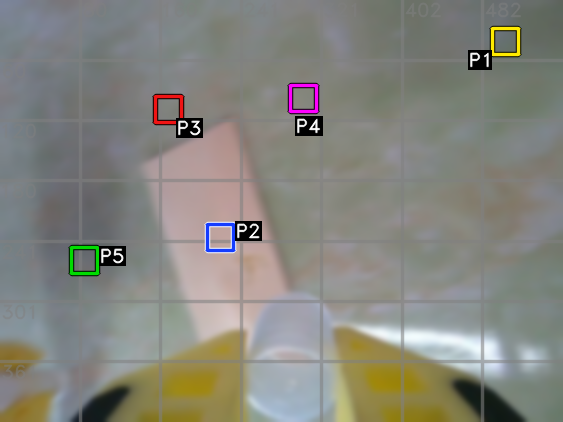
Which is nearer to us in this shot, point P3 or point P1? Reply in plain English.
Of point P3 and point P1, the lower depth value goes to point P1.
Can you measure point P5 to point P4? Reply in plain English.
Going straight from point P5 to point P4 covers 31.6 centimeters.
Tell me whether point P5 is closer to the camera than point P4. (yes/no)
No
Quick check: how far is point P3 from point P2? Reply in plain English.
The distance from point P3 to point P2 is 11.6 centimeters.
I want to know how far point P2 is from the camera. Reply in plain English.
The camera's distance to point P2 comes out to 28.0 centimeters.
